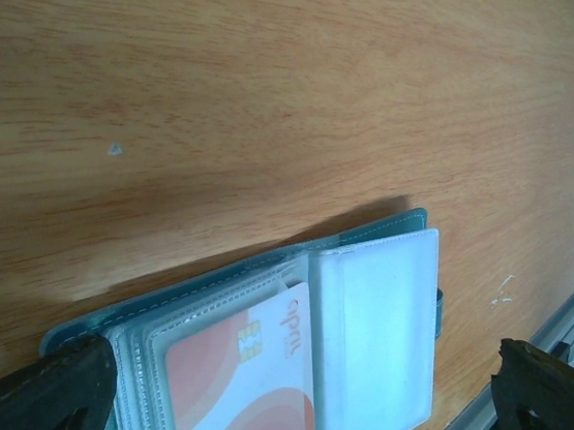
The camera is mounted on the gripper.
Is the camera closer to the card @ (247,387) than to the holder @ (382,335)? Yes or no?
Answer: Yes.
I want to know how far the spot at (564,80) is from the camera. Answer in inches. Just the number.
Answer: 12.7
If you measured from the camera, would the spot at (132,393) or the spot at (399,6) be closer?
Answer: spot at (132,393)
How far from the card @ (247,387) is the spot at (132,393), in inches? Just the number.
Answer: 1.4
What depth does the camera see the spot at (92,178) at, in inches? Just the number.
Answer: 3.9
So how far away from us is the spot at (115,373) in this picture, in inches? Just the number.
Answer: 3.8
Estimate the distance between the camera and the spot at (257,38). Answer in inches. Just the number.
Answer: 4.8
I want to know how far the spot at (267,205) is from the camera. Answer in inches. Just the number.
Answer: 5.3
